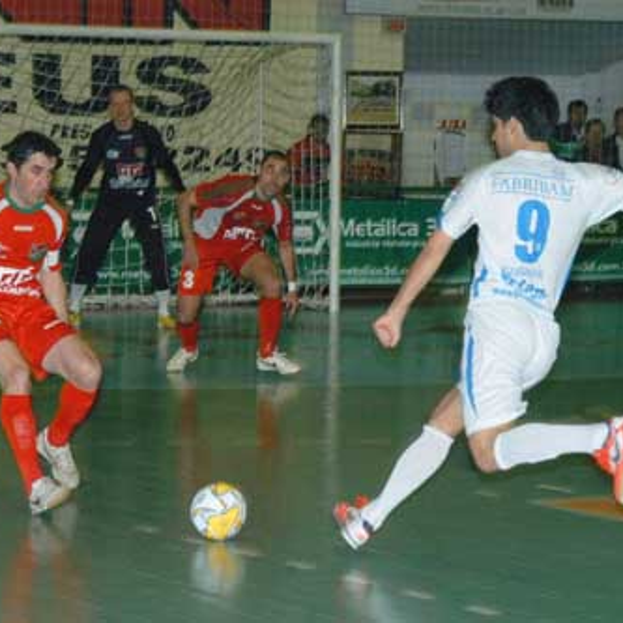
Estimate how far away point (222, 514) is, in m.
7.598
